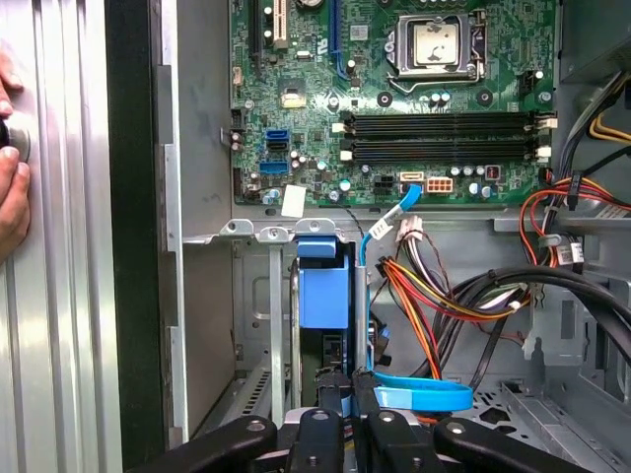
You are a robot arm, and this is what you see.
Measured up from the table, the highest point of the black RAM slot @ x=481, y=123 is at 2 cm.
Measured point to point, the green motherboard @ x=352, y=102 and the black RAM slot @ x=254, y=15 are 10 cm apart.
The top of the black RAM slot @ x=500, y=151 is 2 cm above the table.
